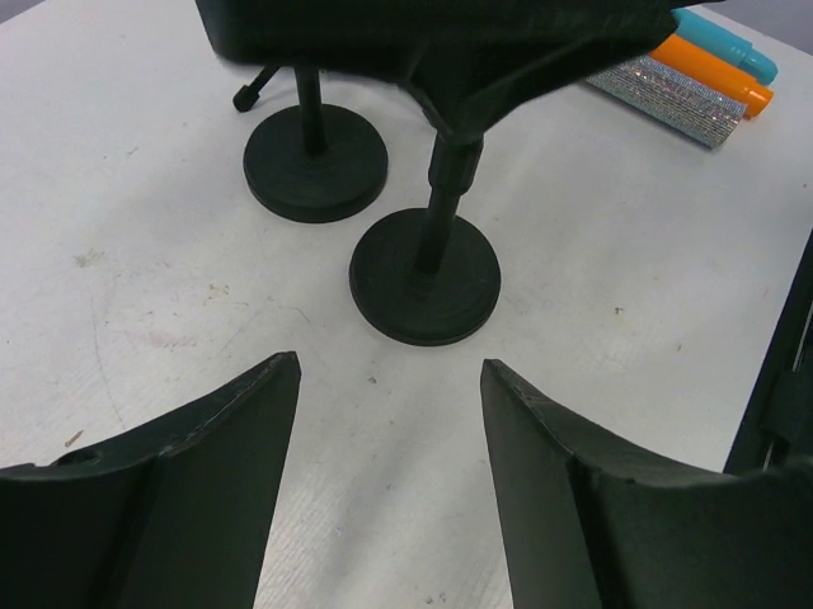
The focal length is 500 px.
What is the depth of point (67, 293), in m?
0.343
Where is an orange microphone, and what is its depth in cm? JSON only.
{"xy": [678, 53], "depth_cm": 46.8}
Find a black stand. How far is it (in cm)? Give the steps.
Pixel: (424, 269)
Edge pixels: (355, 252), (482, 235)
Size in pixels = √((482 − 355)² + (252 − 235)²) = 128 px
True size ≈ 9.7 cm
Depth = focal length × true size ÷ size in pixels = 500 × 9.7 ÷ 128 = 37.9 cm
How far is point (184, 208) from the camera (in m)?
0.382
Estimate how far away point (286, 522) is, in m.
0.291
